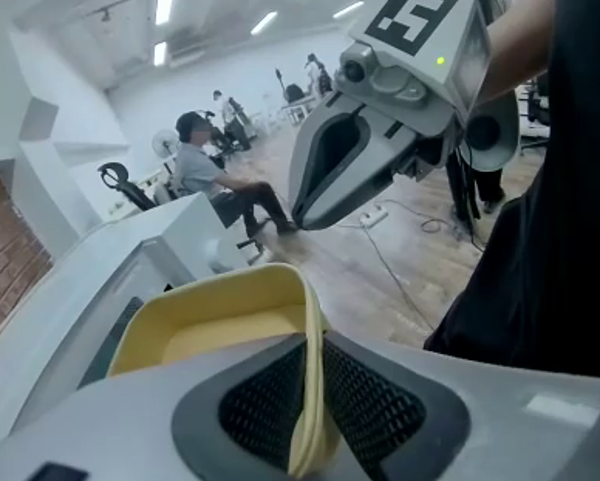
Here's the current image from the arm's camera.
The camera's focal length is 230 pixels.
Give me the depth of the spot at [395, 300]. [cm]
120.1 cm
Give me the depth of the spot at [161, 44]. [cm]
293.5 cm
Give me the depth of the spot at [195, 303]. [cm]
17.4 cm
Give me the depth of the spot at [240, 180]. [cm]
166.8 cm
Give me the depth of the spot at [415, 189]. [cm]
188.0 cm
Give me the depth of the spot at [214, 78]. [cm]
376.7 cm
